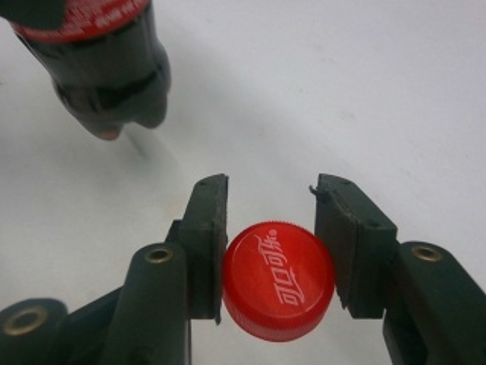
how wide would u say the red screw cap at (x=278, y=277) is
2.3 cm
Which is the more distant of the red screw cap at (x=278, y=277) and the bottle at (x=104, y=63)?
the bottle
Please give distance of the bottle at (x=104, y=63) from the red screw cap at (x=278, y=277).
11.7 cm
